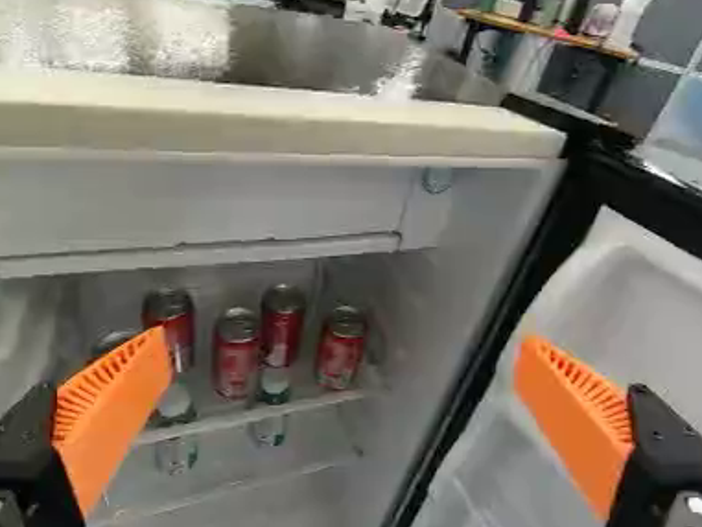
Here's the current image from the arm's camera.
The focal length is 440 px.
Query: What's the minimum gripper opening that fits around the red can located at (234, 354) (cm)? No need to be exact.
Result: Approximately 5cm.
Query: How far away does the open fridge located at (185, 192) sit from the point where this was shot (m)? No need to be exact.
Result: The open fridge located at (185, 192) sits about 0.33m away.
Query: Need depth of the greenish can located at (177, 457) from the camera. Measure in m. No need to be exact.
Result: Roughly 0.60m.
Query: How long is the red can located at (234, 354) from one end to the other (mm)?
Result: I'd guess 115mm.
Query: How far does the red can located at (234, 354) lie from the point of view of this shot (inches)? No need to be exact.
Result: Depth: 19in.
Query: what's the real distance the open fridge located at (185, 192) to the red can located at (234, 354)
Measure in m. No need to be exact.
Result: 0.23m or so.
